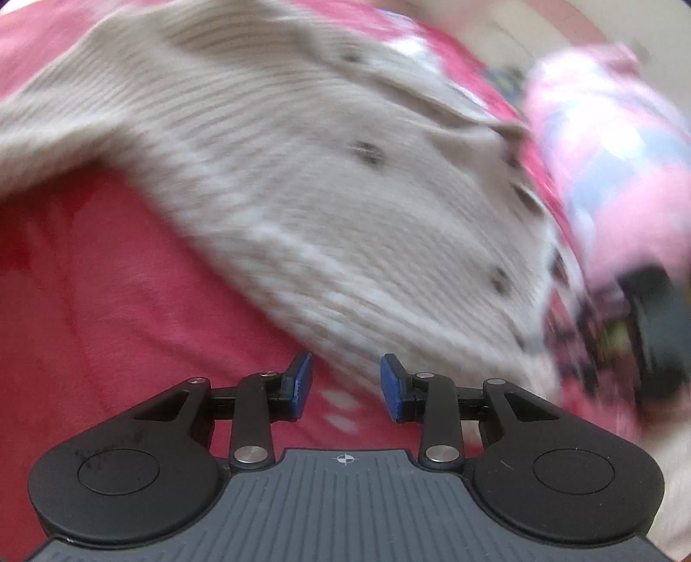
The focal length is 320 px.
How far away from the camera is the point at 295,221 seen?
0.20 m

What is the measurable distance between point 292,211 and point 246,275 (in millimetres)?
58

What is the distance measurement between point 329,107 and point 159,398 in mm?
288

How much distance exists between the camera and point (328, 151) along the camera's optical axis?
24.9 centimetres

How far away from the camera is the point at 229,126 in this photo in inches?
8.19

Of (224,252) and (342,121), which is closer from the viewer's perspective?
(224,252)

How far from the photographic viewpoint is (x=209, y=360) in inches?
5.84

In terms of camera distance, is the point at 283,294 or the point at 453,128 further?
the point at 453,128

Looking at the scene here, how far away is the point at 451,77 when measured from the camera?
68.2 cm

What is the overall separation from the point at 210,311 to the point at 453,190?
266 millimetres

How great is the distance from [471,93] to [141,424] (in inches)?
35.85

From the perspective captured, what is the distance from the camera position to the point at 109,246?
0.14m

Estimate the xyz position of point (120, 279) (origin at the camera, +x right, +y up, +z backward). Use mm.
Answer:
(-119, 3, -139)

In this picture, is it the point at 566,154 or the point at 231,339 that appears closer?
the point at 231,339

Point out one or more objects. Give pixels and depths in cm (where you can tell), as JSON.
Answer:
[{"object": "beige houndstooth knit cardigan", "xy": [346, 182], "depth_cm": 24.3}, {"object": "red-pink blanket", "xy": [108, 303], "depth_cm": 13.1}, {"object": "pink patterned quilt", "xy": [613, 143]}]

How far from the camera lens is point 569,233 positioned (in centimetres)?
56.6

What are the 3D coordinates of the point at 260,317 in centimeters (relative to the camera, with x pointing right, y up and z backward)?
(-4.8, -1.7, -17.3)

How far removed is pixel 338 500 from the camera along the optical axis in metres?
0.05
